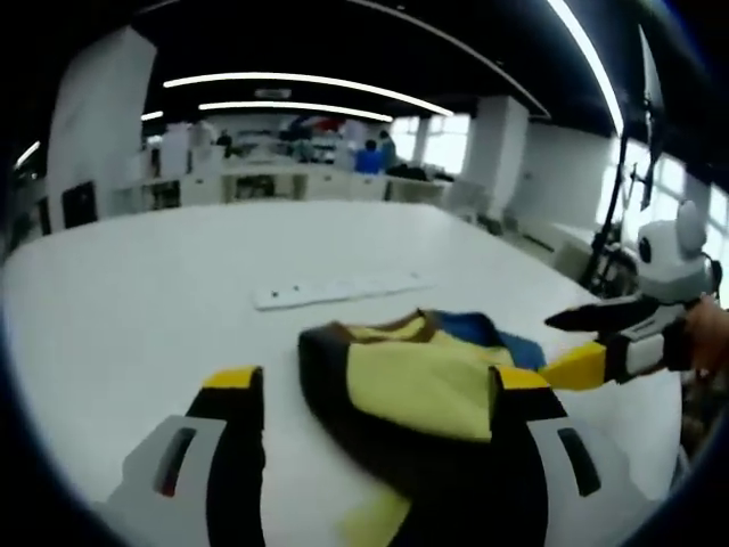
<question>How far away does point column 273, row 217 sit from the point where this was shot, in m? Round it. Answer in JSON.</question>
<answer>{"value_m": 0.63}</answer>
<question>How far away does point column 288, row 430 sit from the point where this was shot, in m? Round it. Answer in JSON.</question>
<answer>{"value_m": 0.15}</answer>
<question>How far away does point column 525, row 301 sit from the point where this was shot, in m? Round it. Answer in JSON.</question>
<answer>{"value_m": 0.39}</answer>
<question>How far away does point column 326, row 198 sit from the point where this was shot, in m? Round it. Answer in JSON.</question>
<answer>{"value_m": 2.10}</answer>
